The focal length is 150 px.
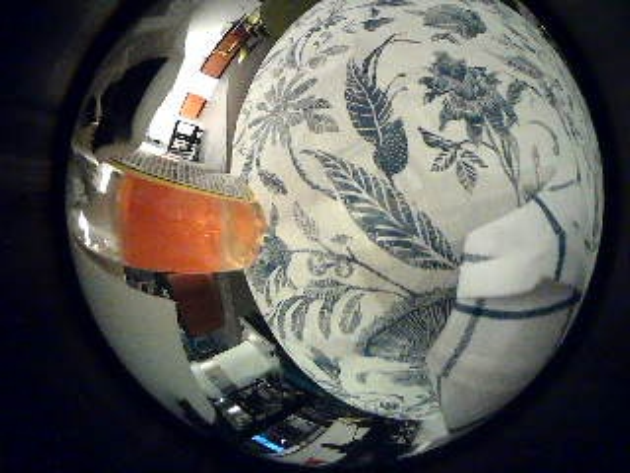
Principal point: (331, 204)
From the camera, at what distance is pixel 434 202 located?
0.075m

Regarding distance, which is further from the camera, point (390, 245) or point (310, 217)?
point (310, 217)

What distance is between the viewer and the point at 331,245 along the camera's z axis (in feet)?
0.337

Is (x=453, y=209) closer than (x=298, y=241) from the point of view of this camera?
Yes

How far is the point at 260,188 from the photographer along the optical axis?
14.4 cm

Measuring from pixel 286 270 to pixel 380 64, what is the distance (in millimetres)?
197

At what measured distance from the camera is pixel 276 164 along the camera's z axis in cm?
13.5

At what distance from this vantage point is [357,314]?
0.291 ft

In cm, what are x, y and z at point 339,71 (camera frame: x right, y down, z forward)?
(0.5, -11.4, 11.1)

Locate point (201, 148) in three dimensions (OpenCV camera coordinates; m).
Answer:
(-2.927, -1.052, 2.468)

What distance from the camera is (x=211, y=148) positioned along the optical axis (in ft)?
7.095

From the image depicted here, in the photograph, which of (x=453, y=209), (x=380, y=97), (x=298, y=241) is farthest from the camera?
(x=298, y=241)

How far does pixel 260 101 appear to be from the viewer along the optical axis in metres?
0.160

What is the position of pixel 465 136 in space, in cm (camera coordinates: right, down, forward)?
(7.9, -3.6, 6.7)

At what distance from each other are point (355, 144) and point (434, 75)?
0.082 metres

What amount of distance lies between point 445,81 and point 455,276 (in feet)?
0.423

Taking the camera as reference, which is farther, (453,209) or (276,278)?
(276,278)

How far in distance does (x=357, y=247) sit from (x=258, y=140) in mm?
152

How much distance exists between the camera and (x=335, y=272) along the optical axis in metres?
0.100

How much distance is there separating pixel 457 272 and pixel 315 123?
0.484ft

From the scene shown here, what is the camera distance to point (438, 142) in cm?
7.5

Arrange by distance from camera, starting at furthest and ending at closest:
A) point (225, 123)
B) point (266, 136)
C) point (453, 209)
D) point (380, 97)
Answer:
point (225, 123) → point (266, 136) → point (380, 97) → point (453, 209)

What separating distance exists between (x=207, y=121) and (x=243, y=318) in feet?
13.421
